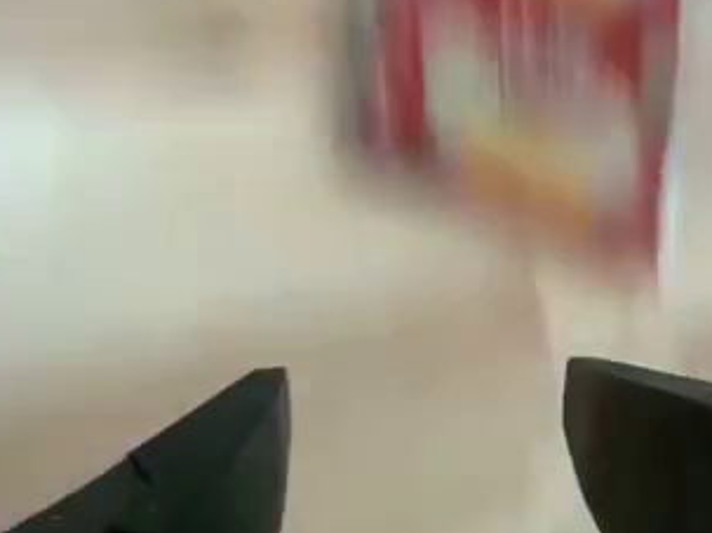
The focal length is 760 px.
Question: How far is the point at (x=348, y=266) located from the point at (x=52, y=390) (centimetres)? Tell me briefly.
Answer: I get 12.0 centimetres.

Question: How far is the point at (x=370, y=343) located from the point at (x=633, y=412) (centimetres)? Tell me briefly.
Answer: I get 22.4 centimetres.

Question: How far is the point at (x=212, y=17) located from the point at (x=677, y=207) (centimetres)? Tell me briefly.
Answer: I get 25.0 centimetres.

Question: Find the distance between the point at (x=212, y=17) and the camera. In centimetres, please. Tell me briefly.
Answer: Roughly 27.1 centimetres.

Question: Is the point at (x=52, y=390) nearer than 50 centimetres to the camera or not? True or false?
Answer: true

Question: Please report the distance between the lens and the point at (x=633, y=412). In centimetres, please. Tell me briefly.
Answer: 8.2 centimetres from the camera.

